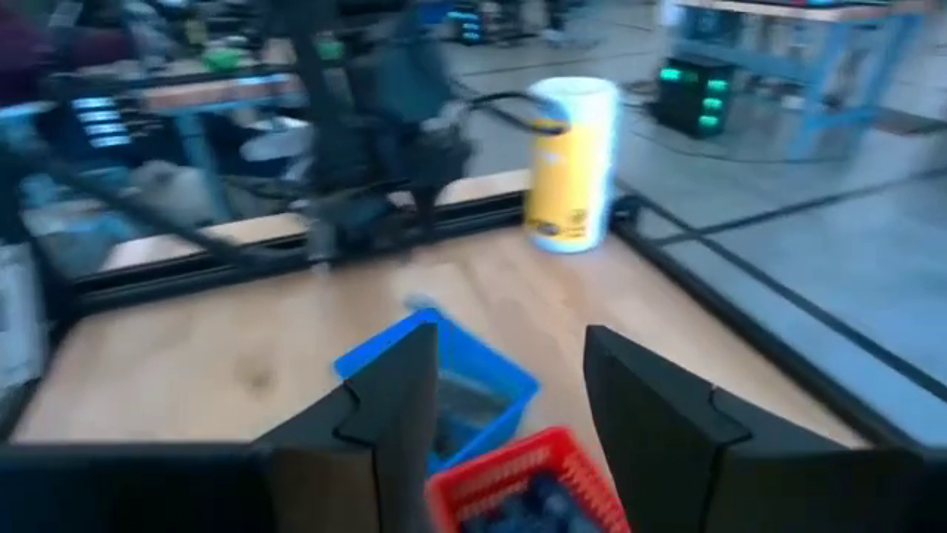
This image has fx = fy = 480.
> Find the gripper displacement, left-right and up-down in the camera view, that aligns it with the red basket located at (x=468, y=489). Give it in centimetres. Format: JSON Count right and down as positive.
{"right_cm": -1.3, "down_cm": 21.5}
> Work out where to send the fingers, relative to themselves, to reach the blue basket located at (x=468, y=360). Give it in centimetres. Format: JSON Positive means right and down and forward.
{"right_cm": -1.4, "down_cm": 18.6, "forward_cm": 29.6}
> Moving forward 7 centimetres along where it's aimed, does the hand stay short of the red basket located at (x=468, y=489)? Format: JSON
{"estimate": true}
